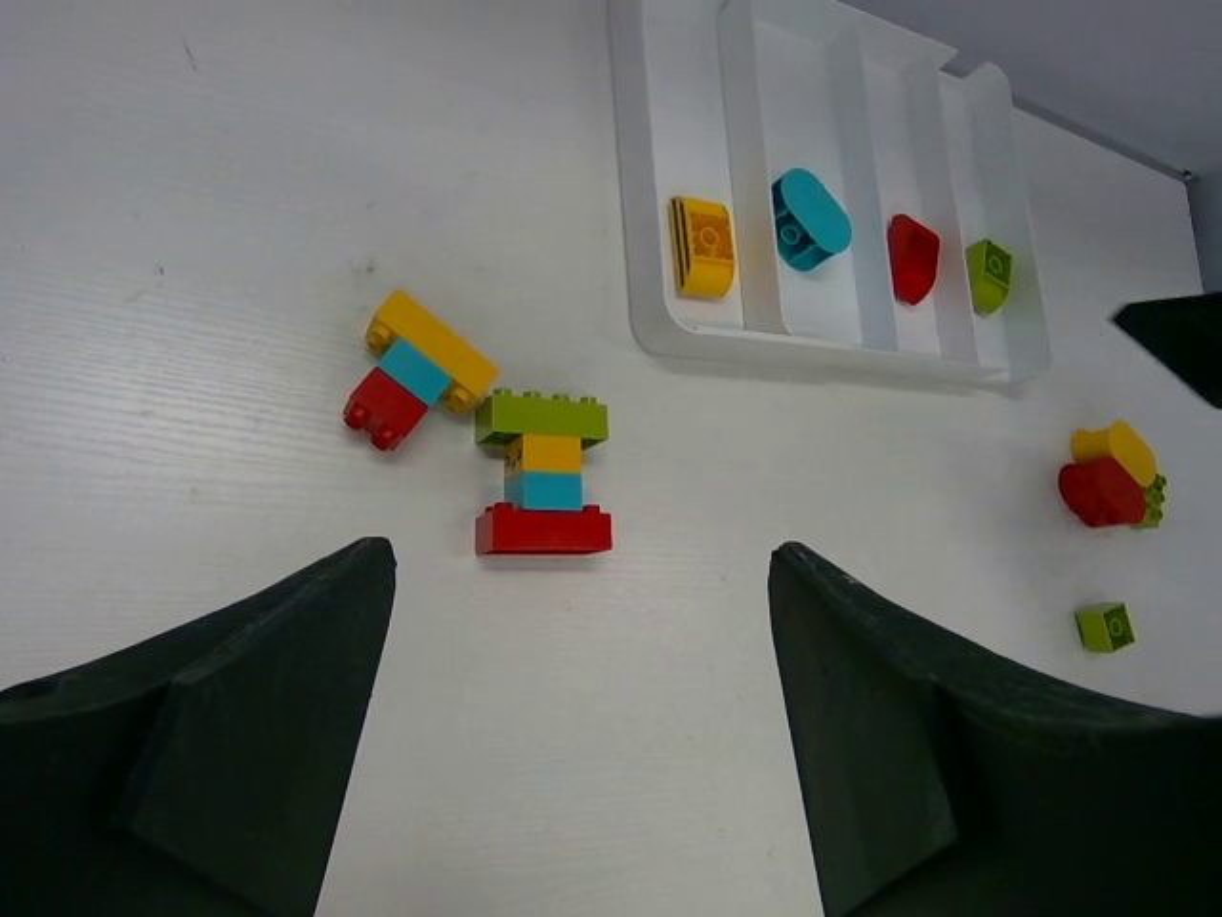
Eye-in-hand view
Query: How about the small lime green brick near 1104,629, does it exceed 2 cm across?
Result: yes
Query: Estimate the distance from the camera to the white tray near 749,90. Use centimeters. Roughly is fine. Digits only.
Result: 49
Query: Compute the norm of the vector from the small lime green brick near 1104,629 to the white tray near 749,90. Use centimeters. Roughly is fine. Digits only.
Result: 47
